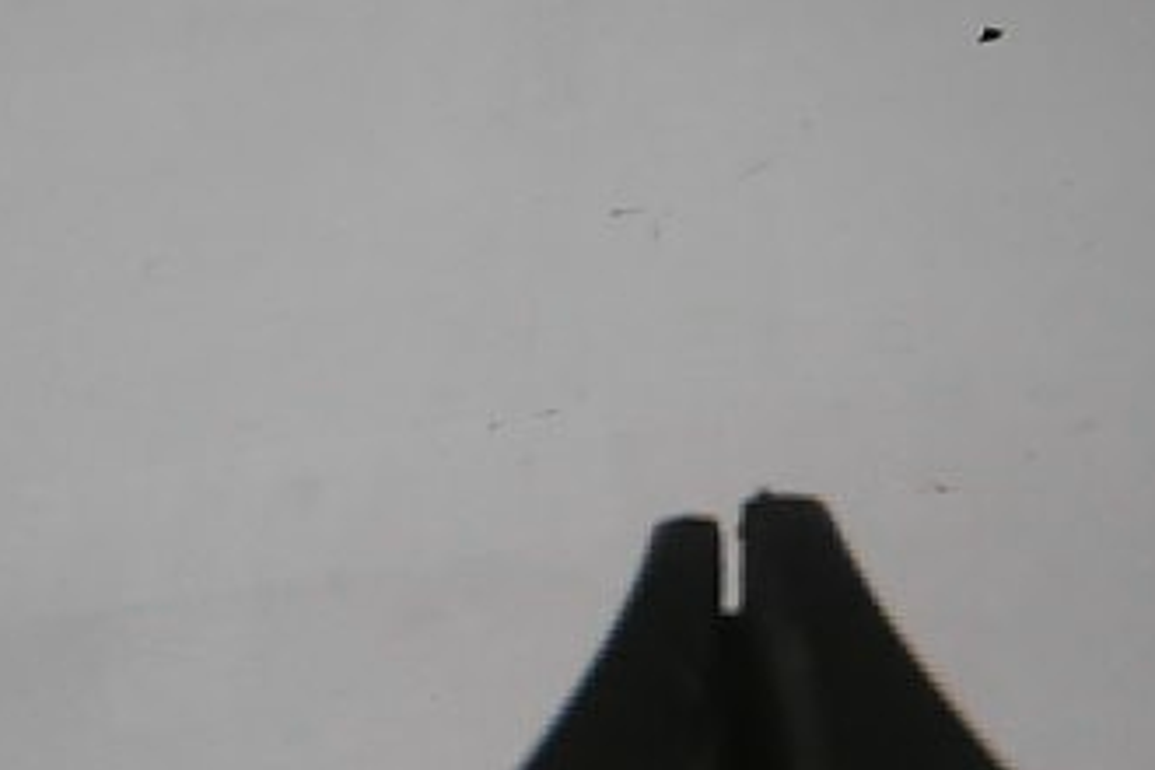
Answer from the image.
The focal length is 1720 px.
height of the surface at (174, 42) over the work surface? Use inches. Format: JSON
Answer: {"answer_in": 0.0}
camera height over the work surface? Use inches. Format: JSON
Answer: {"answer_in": 13.8}
